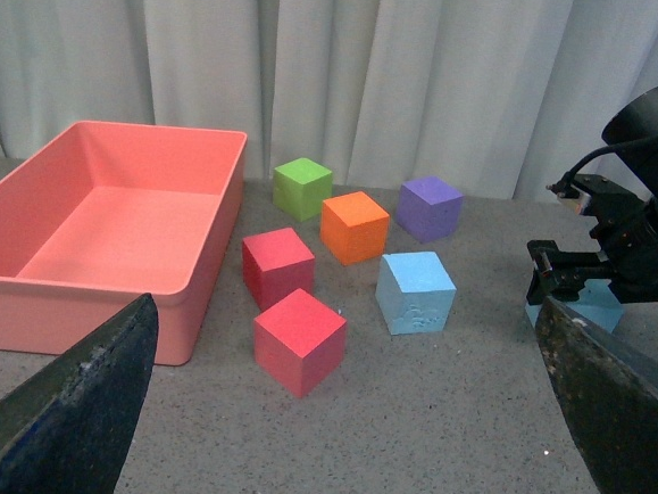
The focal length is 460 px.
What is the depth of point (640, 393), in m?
0.072
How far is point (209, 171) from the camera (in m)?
0.663
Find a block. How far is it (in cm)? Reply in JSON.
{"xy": [298, 332], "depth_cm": 38.7}
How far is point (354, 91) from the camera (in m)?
0.671
